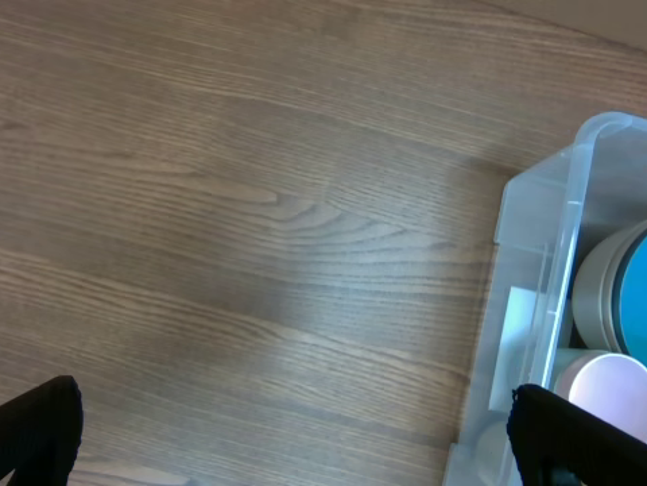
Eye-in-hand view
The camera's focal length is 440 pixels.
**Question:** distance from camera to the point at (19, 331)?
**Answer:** 39.7 centimeters

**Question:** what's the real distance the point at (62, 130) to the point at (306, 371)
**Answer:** 33.5 centimeters

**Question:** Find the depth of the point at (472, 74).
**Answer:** 46.4 centimeters

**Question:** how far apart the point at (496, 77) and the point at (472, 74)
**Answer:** 2.6 centimeters

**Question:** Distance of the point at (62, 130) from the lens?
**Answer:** 41.3 centimeters

